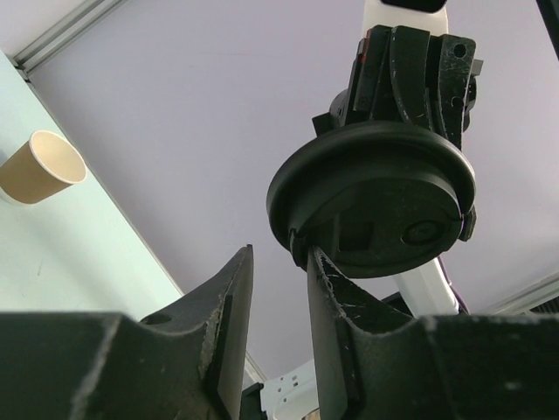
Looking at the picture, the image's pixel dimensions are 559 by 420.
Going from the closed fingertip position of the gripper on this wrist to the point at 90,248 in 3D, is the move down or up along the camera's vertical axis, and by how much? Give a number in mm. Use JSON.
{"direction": "down", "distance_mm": 44}

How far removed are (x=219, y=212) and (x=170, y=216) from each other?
11.5cm

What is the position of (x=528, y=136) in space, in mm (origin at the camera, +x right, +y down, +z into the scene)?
(545, -167, 747)

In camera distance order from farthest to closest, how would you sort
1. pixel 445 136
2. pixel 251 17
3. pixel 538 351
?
pixel 251 17 → pixel 445 136 → pixel 538 351

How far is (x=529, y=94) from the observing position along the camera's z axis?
723 millimetres

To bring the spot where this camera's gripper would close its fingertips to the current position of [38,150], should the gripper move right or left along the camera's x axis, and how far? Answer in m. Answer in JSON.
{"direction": "left", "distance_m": 0.344}

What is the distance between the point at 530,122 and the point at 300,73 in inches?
20.22

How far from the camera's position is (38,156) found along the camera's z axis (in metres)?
0.478

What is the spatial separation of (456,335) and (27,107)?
78.3 centimetres

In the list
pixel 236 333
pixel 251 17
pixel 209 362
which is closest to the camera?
pixel 209 362

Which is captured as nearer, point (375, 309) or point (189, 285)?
point (375, 309)

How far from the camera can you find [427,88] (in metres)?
0.197

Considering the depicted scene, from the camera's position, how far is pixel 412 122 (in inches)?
7.20

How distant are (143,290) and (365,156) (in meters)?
0.618

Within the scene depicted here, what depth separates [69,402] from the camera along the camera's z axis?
0.030m

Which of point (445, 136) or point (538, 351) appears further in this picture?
point (445, 136)

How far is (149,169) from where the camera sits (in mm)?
765

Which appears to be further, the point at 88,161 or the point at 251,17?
the point at 88,161

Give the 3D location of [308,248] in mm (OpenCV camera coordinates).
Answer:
(11, 15, 146)

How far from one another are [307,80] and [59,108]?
0.539 m

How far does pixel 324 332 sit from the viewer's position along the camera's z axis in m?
0.089

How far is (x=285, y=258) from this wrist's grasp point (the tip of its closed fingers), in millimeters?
672

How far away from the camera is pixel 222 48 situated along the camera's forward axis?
702mm

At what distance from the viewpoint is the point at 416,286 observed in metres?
0.399

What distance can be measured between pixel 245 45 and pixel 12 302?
59.4 centimetres

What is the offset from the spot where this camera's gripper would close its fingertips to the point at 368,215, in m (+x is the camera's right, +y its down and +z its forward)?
(0.035, -0.017, -0.017)

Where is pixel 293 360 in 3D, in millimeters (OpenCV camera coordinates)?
(27, 384, 887)
